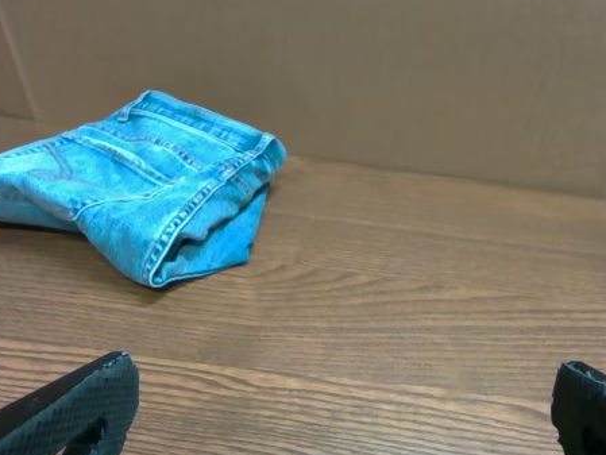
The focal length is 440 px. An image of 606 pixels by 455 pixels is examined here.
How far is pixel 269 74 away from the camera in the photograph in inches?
21.98

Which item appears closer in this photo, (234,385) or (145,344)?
(234,385)

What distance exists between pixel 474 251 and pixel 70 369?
36.7cm

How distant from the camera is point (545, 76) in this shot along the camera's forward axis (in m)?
0.52

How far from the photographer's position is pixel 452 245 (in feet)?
1.49

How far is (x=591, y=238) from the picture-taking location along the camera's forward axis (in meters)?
0.49

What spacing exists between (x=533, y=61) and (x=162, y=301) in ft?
1.63

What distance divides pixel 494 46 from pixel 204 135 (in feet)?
1.17

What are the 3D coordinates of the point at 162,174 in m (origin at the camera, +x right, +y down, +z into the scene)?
(-0.129, -0.049, 0.423)

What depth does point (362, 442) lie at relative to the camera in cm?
26.1

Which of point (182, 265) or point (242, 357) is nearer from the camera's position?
point (242, 357)

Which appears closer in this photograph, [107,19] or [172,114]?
[172,114]

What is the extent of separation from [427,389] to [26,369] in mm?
258

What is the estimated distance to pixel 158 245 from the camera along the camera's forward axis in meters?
0.34

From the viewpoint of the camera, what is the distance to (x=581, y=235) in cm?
49.4

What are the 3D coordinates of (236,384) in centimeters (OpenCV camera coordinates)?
(-4.2, 10.1, 29.1)

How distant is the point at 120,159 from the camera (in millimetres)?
428

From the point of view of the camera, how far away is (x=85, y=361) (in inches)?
11.78

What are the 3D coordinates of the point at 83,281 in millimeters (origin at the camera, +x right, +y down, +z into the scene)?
(-173, 43, 366)

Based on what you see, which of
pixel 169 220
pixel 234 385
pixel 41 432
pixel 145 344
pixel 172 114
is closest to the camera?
pixel 41 432

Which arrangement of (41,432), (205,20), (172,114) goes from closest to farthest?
(41,432) < (172,114) < (205,20)

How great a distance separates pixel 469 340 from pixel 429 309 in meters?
0.04

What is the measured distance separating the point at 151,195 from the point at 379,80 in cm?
31.8
